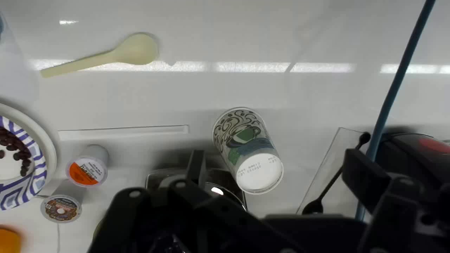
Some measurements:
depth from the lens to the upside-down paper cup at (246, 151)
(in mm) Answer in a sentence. Relative to the camera, the upside-down paper cup at (246, 151) sits at a depth of 309 mm.
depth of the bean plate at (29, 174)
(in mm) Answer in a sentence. Relative to the camera, the bean plate at (29, 174) sits at a depth of 359 mm.
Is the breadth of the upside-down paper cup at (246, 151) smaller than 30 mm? no
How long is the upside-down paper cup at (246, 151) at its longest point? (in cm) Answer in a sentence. The span of the upside-down paper cup at (246, 151) along its longest direction is 13.1 cm.
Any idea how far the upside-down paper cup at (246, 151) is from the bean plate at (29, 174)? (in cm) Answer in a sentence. The direct distance between the upside-down paper cup at (246, 151) and the bean plate at (29, 174) works out to 30.5 cm.
